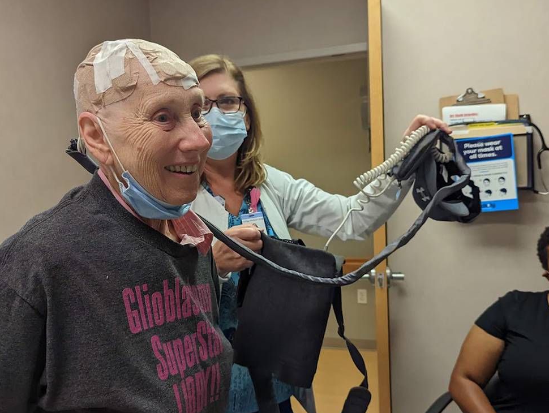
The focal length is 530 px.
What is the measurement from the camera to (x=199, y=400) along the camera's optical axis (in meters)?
0.81

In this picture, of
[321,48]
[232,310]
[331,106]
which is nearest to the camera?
[232,310]

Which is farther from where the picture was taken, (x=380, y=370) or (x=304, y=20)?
(x=304, y=20)

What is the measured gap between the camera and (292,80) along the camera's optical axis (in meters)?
4.74

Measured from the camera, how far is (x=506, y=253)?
209 cm

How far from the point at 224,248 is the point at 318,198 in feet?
1.50

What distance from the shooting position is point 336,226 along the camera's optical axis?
1489 mm

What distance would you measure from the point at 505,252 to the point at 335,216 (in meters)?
0.95

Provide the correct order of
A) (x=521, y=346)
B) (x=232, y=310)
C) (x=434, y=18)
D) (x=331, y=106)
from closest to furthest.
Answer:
(x=232, y=310) < (x=521, y=346) < (x=434, y=18) < (x=331, y=106)

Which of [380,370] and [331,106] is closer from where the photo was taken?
[380,370]

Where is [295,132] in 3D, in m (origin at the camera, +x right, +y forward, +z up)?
(0.19, 4.79, 0.67)

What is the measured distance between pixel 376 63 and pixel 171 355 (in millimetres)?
1467

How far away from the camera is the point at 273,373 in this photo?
1.12 m

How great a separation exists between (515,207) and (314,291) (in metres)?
1.21

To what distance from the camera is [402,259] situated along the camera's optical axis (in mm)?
2177

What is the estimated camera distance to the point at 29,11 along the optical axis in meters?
2.47

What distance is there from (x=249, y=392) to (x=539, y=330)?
1043mm

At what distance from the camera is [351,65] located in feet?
15.0

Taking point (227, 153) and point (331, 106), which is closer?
point (227, 153)

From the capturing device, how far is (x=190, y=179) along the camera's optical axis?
0.80 meters

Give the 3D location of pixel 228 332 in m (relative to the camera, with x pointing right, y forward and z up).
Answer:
(-0.11, 1.23, -0.30)

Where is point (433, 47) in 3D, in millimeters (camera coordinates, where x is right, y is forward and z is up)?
(625, 2127, 625)

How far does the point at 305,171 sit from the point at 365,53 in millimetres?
1808
